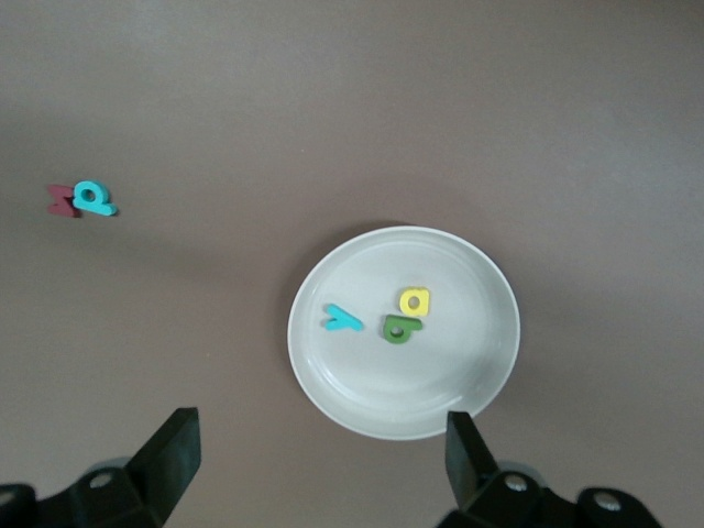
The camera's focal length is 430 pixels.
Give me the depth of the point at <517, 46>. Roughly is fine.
0.32 meters

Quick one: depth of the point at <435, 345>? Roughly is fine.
0.39 meters

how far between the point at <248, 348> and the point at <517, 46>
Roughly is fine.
0.34 meters

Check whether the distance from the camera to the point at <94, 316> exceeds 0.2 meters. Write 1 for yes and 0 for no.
1

